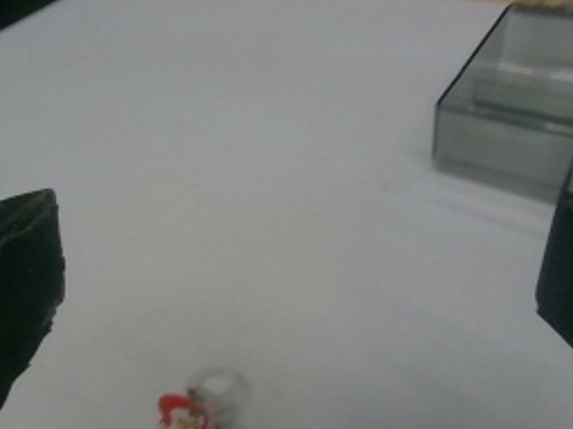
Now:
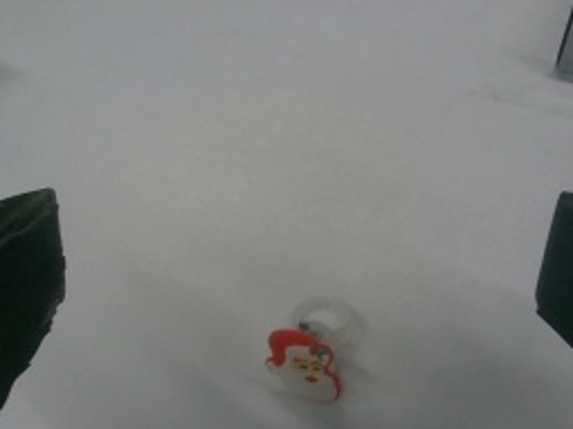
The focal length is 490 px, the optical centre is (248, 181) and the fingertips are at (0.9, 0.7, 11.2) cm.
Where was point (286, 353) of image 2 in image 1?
[171, 415]
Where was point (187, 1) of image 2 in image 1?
[136, 93]
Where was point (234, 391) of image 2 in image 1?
out of view
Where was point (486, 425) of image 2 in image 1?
out of view
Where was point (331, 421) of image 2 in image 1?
out of view
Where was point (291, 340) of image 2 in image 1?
[175, 404]
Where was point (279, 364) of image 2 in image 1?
[168, 425]
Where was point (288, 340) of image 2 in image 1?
[173, 403]
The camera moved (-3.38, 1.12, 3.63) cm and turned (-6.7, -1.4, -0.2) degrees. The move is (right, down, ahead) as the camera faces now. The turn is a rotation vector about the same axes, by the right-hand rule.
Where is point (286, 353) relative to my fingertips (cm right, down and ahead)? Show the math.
In image 1: (171, 415)
Lens distortion: small
Without the rotation = (171, 415) rotated by (6.7, 1.4, 0.2) degrees = (186, 347)
Shift in x = 186 − 286 = -100 px
Pixels from centre = 186 − 248 = -62 px
Depth = (focal length × move right − pixels from centre × move ahead) ÷ shift = (490 × (-3.38) − (-62) × 3.63) ÷ (-100) = (-1656.2 − (-225.06)) ÷ (-100) = -1431.14 ÷ (-100) = 14.3 cm
Right of the camera = (x − centre x) × depth ÷ focal length = (286 − 248) × 14.3 ÷ 490 = 1.1 cm
Down from the camera = (y − centre y) × depth ÷ focal length = (353 − 181) × 14.3 ÷ 490 = 5.0 cm
Offset = (right, down, depth) − fingertips = (1.1, 5.0, 14.3) − (0.9, 0.7, 11.2) = (0.2, 4.3, 3.1) cm
Between the fingers? no
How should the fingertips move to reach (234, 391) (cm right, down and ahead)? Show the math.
In image 1: out of view, so can't triangulate
Estimated depth ≈ 15.7 cm
Right of the camera = (x − centre x) × depth ÷ focal length = (234 − 248) × 15.7 ÷ 490 = -0.4 cm
Down from the camera = (y − centre y) × depth ÷ focal length = (391 − 181) × 15.7 ÷ 490 = 6.7 cm
Offset = (right, down, depth) − fingertips = (-0.4, 6.7, 15.7) − (0.9, 0.7, 11.2) = (-1.3, 6.0, 4.5) cm
Between the fingers? no
